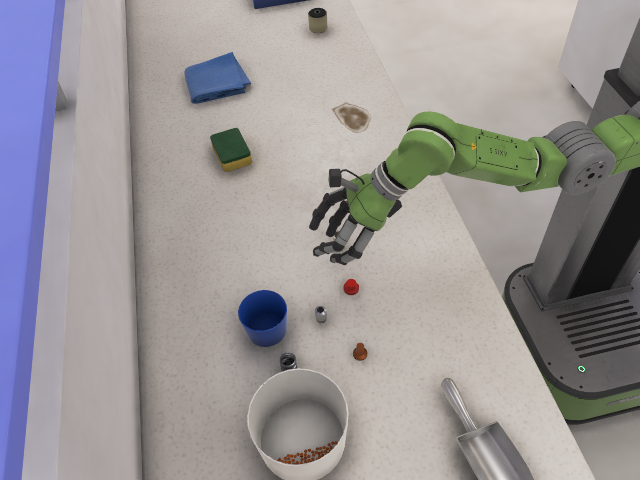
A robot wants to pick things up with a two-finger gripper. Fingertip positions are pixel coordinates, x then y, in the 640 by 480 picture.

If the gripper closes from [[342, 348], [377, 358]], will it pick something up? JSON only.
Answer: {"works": true}

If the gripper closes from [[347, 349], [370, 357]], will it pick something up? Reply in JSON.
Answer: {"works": true}

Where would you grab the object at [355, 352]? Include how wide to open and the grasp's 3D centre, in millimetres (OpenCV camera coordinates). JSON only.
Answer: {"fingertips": [[348, 353], [371, 353]], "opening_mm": 36, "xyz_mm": [65, 185, 965]}

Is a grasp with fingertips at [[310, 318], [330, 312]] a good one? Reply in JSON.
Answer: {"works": true}

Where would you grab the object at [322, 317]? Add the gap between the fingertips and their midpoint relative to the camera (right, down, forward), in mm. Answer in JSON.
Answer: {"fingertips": [[309, 318], [332, 316]], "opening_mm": 39, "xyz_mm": [2, 132, 1012]}

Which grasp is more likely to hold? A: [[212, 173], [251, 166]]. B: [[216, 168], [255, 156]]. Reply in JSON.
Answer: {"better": "B", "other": "slips"}

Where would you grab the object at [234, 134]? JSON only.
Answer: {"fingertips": [[212, 158], [250, 147]]}

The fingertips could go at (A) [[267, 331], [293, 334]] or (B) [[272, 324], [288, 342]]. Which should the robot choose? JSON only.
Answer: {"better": "B", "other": "slips"}

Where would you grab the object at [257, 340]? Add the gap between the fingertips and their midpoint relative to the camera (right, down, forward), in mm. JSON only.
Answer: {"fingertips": [[264, 328], [270, 349]], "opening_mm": 41, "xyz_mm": [-85, 161, 964]}

